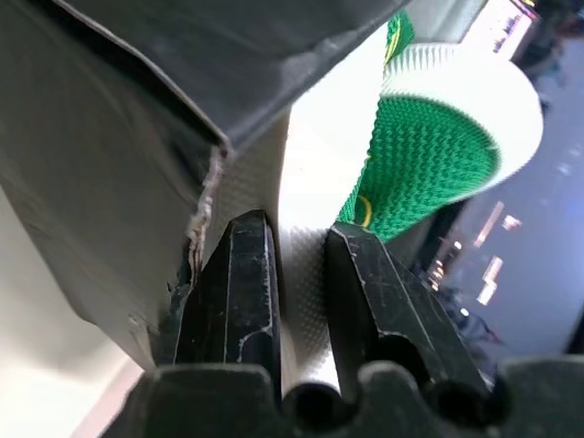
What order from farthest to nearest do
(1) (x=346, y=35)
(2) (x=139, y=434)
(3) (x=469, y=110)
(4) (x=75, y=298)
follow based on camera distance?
(4) (x=75, y=298) → (3) (x=469, y=110) → (1) (x=346, y=35) → (2) (x=139, y=434)

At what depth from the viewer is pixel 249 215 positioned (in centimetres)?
8.8

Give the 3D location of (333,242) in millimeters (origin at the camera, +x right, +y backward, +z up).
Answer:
(8, -86, -5)

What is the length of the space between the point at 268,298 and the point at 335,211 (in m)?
0.029

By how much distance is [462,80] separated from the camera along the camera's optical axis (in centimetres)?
13.0

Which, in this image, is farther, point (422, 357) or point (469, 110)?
point (469, 110)

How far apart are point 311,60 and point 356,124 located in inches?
0.99

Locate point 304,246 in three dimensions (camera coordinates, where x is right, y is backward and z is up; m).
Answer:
(0.002, -0.087, -0.005)

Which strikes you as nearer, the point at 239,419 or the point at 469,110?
the point at 239,419

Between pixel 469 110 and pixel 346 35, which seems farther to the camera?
pixel 469 110

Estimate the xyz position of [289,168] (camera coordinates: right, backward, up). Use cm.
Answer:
(-0.1, -8.2, 1.0)

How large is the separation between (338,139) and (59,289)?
0.544 ft

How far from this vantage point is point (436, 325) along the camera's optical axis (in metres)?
0.066

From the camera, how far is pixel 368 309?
68 mm

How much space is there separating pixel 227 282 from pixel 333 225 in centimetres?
3.0

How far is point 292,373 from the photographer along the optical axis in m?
0.094

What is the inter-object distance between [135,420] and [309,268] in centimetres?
4.6

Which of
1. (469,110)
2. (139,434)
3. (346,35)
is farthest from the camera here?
(469,110)

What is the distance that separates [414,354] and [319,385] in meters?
0.014

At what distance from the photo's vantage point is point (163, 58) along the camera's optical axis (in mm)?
58

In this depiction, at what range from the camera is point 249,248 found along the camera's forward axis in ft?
0.254

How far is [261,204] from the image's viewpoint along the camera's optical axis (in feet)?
0.294

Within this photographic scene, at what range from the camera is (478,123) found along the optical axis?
0.134 m
